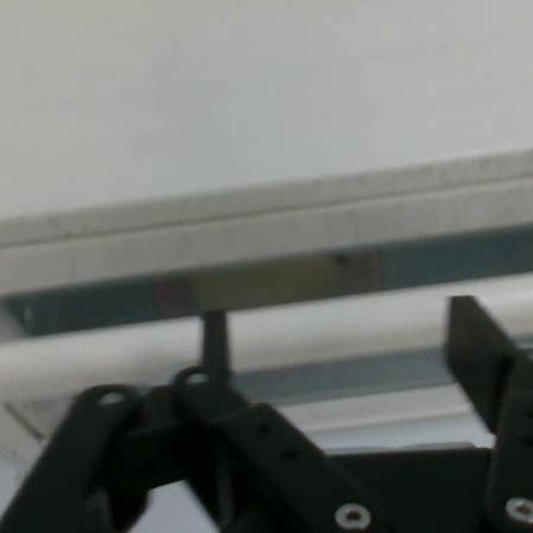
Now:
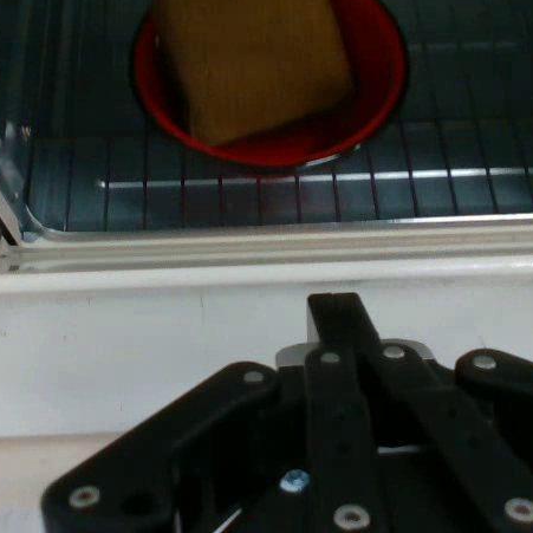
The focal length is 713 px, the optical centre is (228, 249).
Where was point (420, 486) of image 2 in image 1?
on the gripper
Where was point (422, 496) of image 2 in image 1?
on the gripper
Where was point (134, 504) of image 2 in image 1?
on the gripper
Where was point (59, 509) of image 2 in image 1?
on the gripper
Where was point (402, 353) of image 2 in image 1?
on the gripper
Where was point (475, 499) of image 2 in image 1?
on the gripper
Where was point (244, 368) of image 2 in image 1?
on the gripper
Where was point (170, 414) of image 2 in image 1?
on the gripper
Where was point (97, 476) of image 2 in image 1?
on the gripper
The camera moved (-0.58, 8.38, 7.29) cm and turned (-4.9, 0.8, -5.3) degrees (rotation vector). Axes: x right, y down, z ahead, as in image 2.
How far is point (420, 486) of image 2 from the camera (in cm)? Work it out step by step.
In image 1: it moves with the camera, so can't triangulate
Estimated depth ≈ 11.1 cm
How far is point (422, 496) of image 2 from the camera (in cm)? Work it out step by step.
In image 1: it moves with the camera, so can't triangulate
Estimated depth ≈ 10.9 cm
